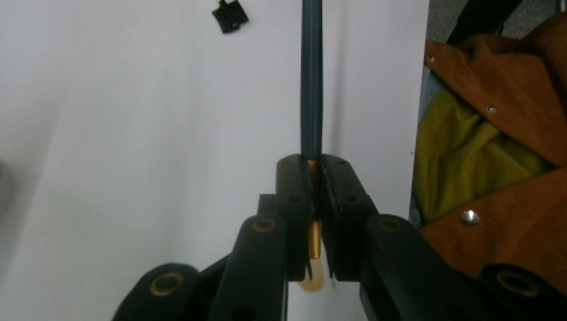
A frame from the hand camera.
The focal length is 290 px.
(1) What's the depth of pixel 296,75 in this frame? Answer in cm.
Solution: 24.2
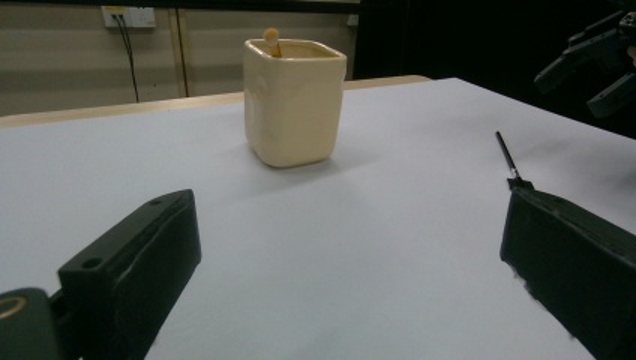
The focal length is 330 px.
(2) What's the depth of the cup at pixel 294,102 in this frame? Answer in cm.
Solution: 29.1
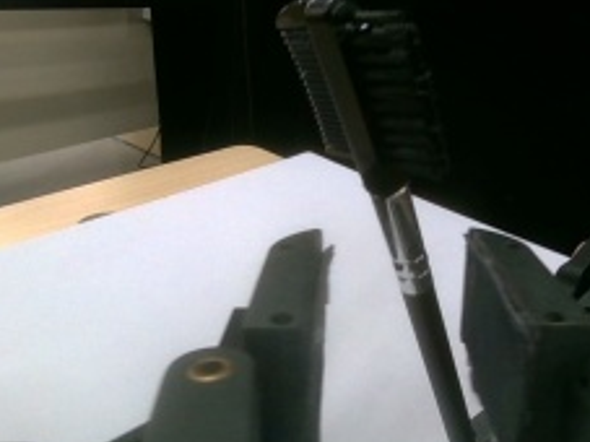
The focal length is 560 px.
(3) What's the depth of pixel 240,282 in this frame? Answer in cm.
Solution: 41.5
